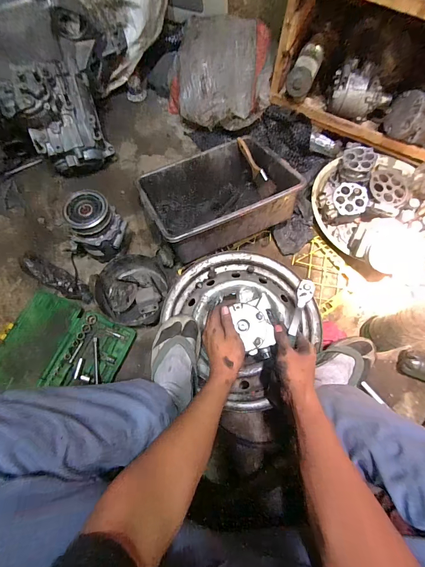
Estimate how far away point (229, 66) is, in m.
0.92
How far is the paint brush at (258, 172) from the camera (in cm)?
90.5
